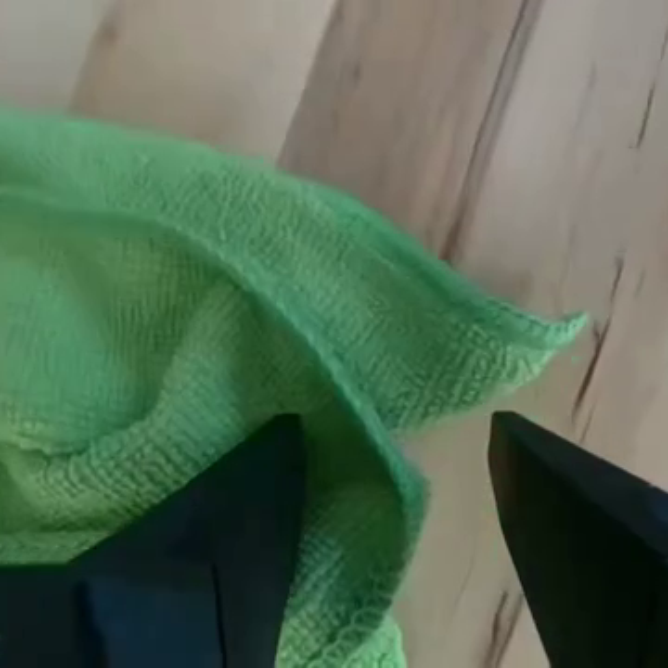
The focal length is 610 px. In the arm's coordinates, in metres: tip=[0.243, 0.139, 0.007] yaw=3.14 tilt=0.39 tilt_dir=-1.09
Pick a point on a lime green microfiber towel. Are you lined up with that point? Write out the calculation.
Lime green microfiber towel: pixel (21, 353)
Going straight down, the gripper lands at: (402, 437)
Offset right in the image ≈ -0.069 m
Offset up in the image ≈ 0.016 m
Image right, in the arm's axes = (cos(yaw), sin(yaw)) = (cos(3.14), sin(3.14)) = (-1.000, 0.002)
Image up, in the arm's axes = (-sin(yaw), cos(yaw)) = (-0.002, -1.000)
Move = offset right × image right + offset up × image up = -0.069 × (-1.000, 0.002) + 0.016 × (-0.002, -1.000) = (0.069, -0.016) m
New position = tip + move = (0.243, 0.139) + (0.069, -0.016) = (0.312, 0.123) m
Length of the move = √(0.069² + (-0.016)²) = 0.071 m
Lined up (within 0.02 m)? 0.071 ≥ 0.02, so no
